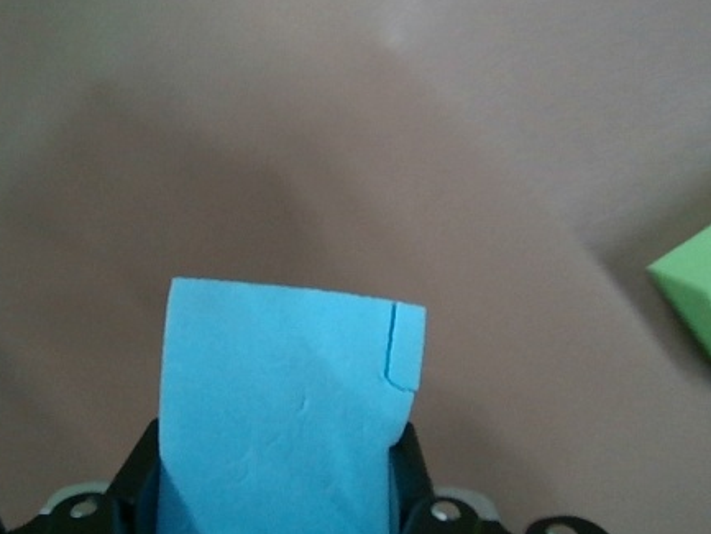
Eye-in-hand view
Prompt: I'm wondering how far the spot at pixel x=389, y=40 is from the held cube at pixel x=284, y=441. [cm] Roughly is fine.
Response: 18 centimeters

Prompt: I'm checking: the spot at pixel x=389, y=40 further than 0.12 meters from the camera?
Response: Yes

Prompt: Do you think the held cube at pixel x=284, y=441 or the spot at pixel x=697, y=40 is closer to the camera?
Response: The held cube at pixel x=284, y=441

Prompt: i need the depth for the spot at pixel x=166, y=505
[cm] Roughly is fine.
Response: 13 centimeters

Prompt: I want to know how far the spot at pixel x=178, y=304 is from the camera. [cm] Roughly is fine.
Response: 14 centimeters

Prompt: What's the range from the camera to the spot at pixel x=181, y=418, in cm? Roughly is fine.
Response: 13 centimeters

